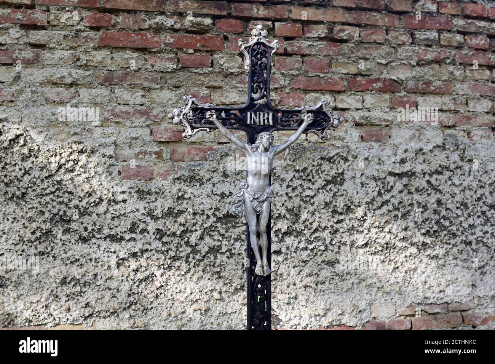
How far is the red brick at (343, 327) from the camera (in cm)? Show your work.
Endpoints: (329, 327), (354, 327)
Physical span ~ 13.7 cm
Apparent span = 354 - 329 = 25 px
Focal length ~ 490 px
Depth = focal length * physical span / apparent span = 490 * 13.7 / 25 = 268.5 cm
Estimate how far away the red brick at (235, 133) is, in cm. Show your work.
Endpoints: (217, 136), (246, 136)
Physical span ~ 16.0 cm
Apparent span = 246 - 217 = 29 px
Depth = focal length * physical span / apparent span = 490 * 16.0 / 29 = 270.3 cm
